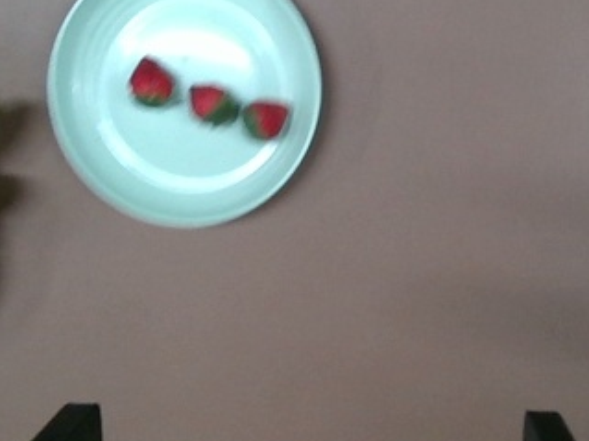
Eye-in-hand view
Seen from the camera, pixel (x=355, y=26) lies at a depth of 52 cm.
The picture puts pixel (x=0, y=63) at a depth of 56 cm.
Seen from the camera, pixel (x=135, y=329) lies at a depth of 59 cm.
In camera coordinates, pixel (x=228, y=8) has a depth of 53 cm.
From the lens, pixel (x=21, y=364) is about 61 cm away.
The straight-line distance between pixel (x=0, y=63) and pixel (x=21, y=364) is 24 cm.
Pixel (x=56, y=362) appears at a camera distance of 60 cm.
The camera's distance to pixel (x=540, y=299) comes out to 54 cm.
